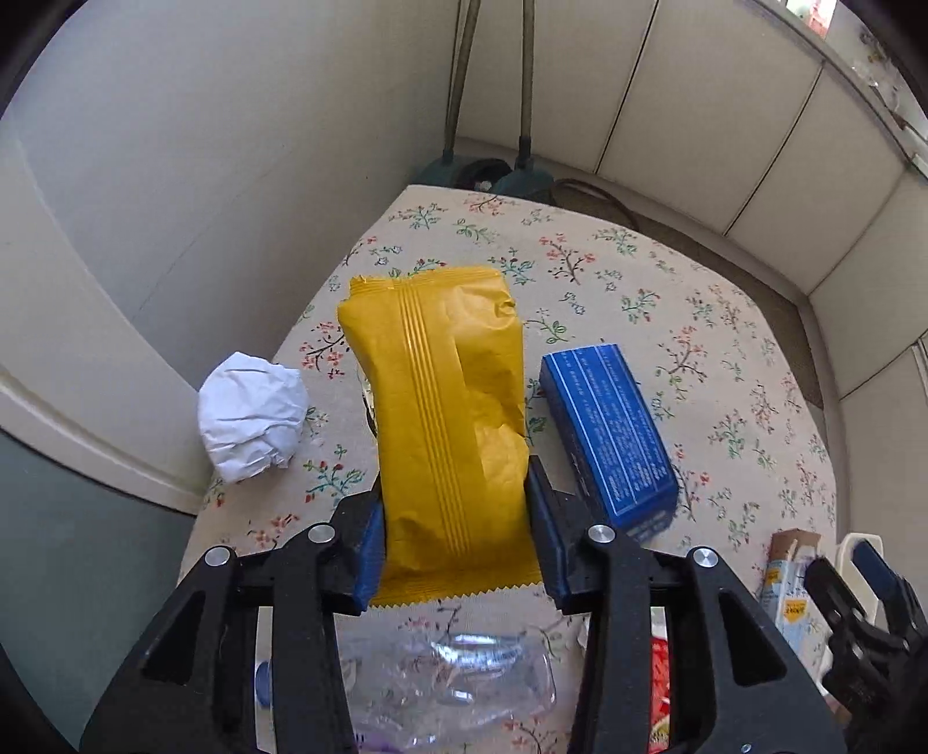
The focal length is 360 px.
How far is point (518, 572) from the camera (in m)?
0.100
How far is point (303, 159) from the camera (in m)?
0.349
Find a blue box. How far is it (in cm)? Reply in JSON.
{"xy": [623, 470], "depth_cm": 18.7}
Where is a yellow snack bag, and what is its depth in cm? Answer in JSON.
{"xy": [436, 339], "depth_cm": 10.6}
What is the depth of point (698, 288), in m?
0.313
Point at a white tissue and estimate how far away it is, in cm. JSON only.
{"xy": [253, 401], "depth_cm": 16.8}
